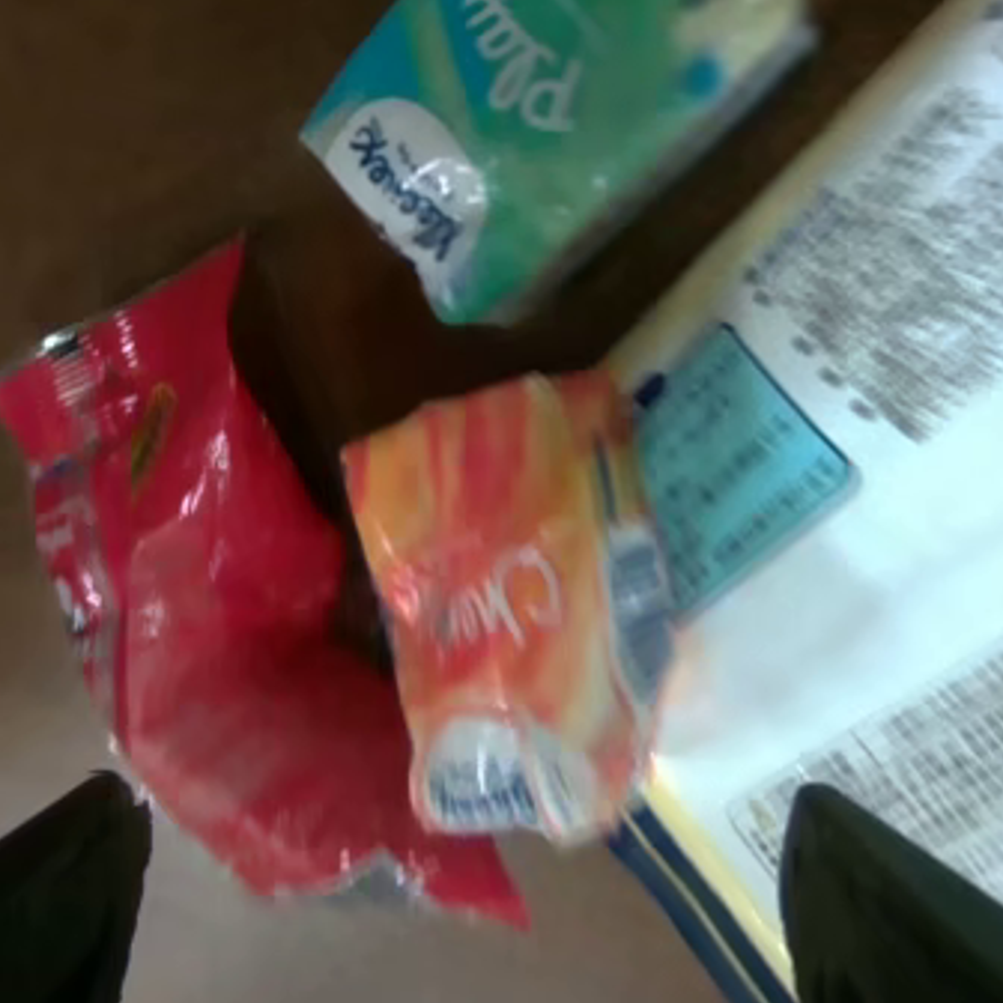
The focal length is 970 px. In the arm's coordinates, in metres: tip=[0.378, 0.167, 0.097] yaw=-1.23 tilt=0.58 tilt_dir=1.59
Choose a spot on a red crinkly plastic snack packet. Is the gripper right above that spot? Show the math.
Red crinkly plastic snack packet: at (183, 535)
Where the gripper would land: (716, 582)
Error right in the picture ≈ -0.100 m
Error up in the picture ≈ -0.003 m
Picture right, in the arm's axes = (cos(yaw), sin(yaw)) = (cos(-1.23), sin(-1.23)) = (0.334, -0.942)
Picture up, in the arm's axes = (-sin(yaw), cos(yaw)) = (0.942, 0.334)
Move = error right · picture right + error up · picture up = -0.100 · (0.334, -0.942) + (-0.003) · (0.942, 0.334) = (-0.036, 0.093) m
Goal = tip + move = (0.378, 0.167) + (-0.036, 0.093) = (0.342, 0.260) m
Length of the move = √((-0.036)² + 0.093²) = 0.100 m
Lined up (within 0.02 m)? 0.100 ≥ 0.02, so no
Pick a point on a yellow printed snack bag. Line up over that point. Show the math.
Yellow printed snack bag: at (514, 562)
Where the gripper would land: (716, 582)
Error right in the picture ≈ -0.024 m
Error up in the picture ≈ 0.006 m
Picture right, in the arm's axes = (cos(yaw), sin(yaw)) = (cos(-1.23), sin(-1.23)) = (0.334, -0.942)
Picture up, in the arm's axes = (-sin(yaw), cos(yaw)) = (0.942, 0.334)
Move = error right · picture right + error up · picture up = -0.024 · (0.334, -0.942) + 0.006 · (0.942, 0.334) = (-0.002, 0.025) m
Goal = tip + move = (0.378, 0.167) + (-0.002, 0.025) = (0.376, 0.192) m
Length of the move = √((-0.002)² + 0.025²) = 0.025 m
Lined up before the move (within 0.02 m)? 0.025 ≥ 0.02, so no
